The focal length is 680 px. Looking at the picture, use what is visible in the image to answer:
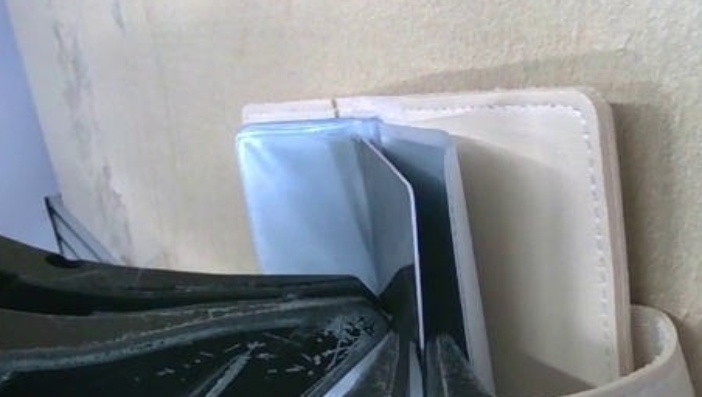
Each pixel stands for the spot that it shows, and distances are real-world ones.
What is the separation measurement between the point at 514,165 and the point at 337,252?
7.9cm

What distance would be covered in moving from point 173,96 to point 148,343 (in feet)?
0.61

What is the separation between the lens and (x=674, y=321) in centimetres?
11.4

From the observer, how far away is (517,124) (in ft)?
0.41

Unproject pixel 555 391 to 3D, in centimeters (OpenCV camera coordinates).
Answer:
(4.2, 4.0, 13.3)

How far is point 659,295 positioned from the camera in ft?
0.38

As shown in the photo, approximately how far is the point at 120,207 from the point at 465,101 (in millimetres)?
384

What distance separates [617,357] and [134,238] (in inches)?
15.78

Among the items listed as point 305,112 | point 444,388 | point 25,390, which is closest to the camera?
point 444,388

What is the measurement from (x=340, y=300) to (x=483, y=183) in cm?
5.3

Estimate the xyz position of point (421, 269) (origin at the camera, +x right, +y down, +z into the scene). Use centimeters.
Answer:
(1.6, 1.6, 15.1)

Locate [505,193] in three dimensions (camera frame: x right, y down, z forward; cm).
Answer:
(3.1, -0.1, 13.4)

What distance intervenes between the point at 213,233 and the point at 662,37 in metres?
0.25

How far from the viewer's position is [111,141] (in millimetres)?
448

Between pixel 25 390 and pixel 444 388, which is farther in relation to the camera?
pixel 25 390

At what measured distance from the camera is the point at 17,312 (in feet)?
0.50

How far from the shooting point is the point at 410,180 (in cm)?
15.4

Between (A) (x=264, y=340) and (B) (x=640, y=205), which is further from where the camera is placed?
(A) (x=264, y=340)

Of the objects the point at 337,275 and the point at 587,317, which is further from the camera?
the point at 337,275

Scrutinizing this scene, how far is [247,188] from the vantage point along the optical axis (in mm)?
213

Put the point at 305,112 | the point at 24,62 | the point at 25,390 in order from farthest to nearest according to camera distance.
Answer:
the point at 24,62
the point at 305,112
the point at 25,390

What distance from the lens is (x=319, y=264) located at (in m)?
0.20

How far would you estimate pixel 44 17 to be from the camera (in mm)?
512
